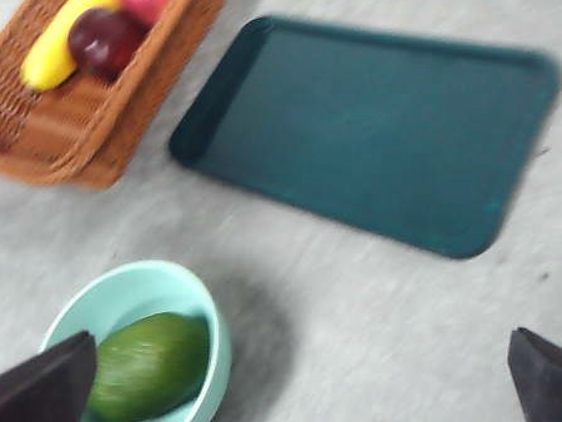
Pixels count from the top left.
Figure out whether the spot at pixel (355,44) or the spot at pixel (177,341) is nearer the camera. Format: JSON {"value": "spot at pixel (177,341)"}
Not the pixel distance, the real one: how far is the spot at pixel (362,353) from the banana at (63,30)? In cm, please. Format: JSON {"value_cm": 38.3}
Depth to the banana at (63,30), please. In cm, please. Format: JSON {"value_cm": 50.4}
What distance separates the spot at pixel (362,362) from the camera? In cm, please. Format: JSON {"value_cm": 32.4}
